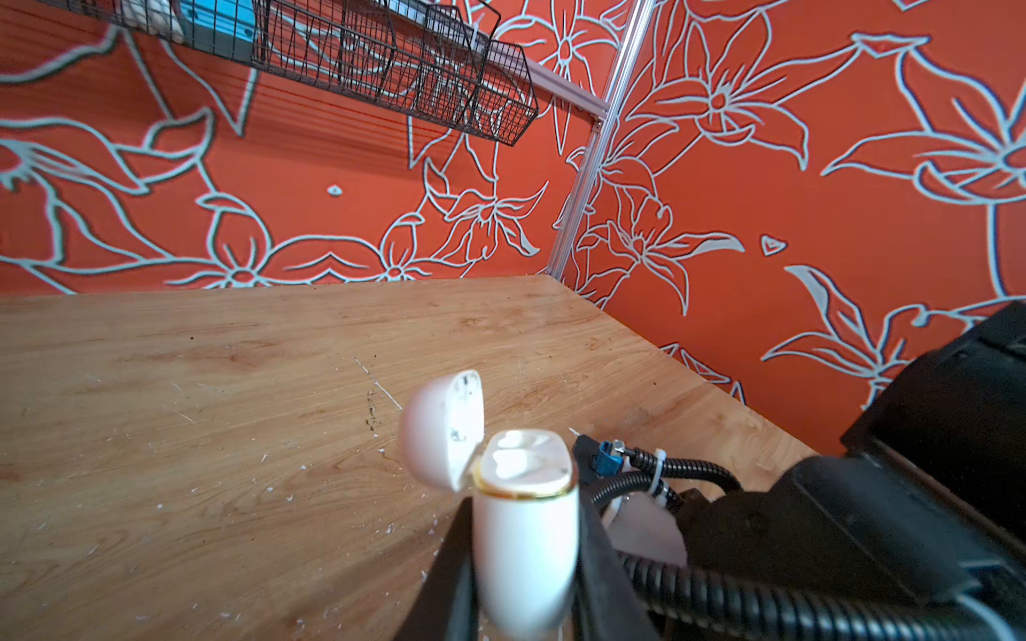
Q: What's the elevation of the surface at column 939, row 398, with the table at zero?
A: 24.8 cm
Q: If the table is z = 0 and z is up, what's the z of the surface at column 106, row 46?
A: 23.9 cm
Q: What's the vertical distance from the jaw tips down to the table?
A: 20.5 cm
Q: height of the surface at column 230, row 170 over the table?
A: 14.0 cm
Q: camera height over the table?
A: 28.7 cm
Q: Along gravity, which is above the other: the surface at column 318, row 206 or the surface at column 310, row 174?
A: The surface at column 310, row 174
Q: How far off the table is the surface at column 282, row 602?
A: 0.0 cm
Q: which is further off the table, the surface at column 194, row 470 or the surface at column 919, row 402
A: The surface at column 919, row 402
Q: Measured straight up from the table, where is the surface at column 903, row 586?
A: 22.0 cm
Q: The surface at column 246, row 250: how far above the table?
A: 3.8 cm
